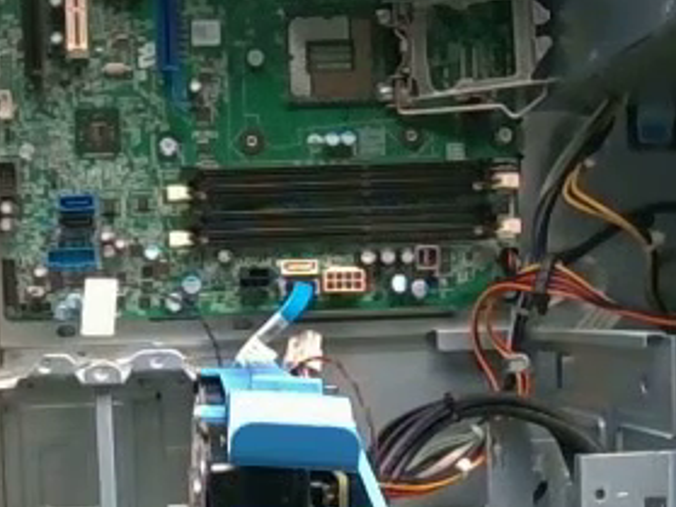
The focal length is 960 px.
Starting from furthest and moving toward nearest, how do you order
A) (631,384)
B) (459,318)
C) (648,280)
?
(459,318)
(648,280)
(631,384)

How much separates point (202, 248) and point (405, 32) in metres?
0.137

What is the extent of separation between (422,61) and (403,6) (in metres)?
0.028

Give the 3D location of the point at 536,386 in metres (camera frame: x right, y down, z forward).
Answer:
(0.088, 0.061, 0.445)

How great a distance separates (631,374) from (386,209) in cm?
14.2

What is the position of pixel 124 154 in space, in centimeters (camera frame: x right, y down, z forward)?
(-9.9, -4.6, 44.3)

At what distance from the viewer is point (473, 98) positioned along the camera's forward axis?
46.2cm

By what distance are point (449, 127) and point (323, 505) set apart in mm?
356

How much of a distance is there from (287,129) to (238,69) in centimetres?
3.6

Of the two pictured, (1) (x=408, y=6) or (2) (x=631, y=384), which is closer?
(2) (x=631, y=384)

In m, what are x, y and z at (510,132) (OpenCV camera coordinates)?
(0.079, -0.056, 0.470)

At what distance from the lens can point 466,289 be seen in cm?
46.4

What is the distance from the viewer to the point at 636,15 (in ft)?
1.220

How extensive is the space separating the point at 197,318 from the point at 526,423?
0.505 ft

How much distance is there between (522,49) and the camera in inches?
17.80

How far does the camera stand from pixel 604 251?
0.487 meters

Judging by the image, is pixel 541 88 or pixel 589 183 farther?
pixel 589 183

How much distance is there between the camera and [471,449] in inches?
16.86

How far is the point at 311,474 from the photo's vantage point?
0.422 ft

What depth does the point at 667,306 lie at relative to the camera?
0.485 metres

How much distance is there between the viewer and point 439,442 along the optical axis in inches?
17.49

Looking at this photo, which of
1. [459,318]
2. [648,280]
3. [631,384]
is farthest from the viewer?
[459,318]
